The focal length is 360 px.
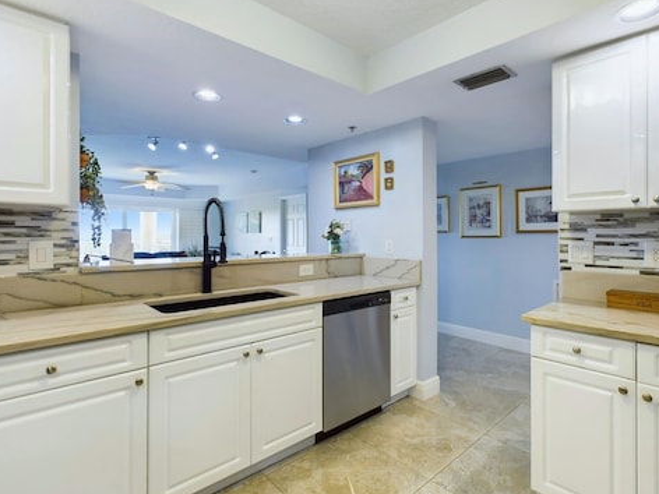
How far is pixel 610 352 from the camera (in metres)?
1.38

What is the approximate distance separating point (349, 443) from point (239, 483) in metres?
0.67

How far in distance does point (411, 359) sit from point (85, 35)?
2740 mm

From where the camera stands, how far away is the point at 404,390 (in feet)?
8.92

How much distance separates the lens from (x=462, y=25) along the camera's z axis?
1.80 meters

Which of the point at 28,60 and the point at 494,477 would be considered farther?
the point at 494,477

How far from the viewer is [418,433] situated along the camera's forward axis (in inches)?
91.3

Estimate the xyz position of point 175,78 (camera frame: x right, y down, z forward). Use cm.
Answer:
(-88, -97, 210)

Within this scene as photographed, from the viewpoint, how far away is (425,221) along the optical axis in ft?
9.08

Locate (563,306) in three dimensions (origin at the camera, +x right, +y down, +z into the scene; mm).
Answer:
(1223, 307, 1808)

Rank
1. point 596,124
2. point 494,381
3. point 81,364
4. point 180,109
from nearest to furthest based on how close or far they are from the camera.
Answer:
point 81,364, point 596,124, point 180,109, point 494,381

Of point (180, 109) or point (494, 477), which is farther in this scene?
point (180, 109)

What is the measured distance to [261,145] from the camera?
12.1 ft

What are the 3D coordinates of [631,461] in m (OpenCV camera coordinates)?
(1.16, 0.82, 1.33)

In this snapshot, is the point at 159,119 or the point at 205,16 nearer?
the point at 205,16

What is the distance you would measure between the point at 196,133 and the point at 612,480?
350 centimetres

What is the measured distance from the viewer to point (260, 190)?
757 centimetres

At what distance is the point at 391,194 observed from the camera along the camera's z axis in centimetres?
295

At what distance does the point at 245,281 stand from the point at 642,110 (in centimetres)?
236

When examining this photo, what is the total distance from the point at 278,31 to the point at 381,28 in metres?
0.58

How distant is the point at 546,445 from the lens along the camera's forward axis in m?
1.57

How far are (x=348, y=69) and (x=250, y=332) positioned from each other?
1656mm

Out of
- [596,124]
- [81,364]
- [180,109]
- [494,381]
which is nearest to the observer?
[81,364]
